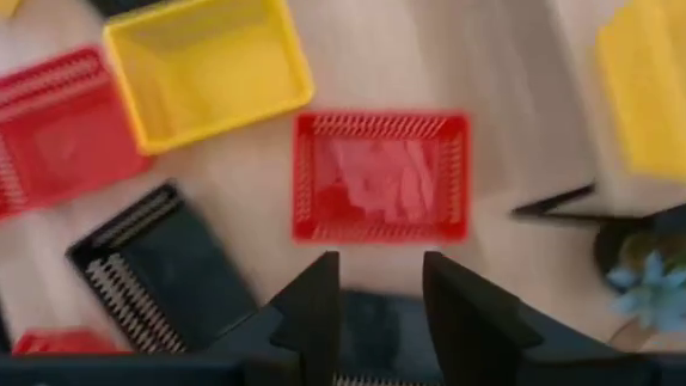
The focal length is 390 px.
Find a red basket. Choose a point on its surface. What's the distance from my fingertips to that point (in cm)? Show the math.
Where the fingertips would meet: at (384, 270), depth ~ 10.9 cm
Red basket: at (380, 177), depth ~ 38.0 cm
Forward = object depth - fingertip depth = 38.0 - 10.9 = 27.1 cm
Right of the fingertips ~ 2.3 cm
Down from the fingertips ~ -4.4 cm
Straight-line distance = sqrt(forward**2 + right**2 + down**2) = sqrt(27.1**2 + 2.3**2 + (-4.4)**2) = 27.6 cm
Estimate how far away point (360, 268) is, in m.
0.380
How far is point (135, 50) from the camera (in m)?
0.332
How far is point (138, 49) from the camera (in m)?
0.337
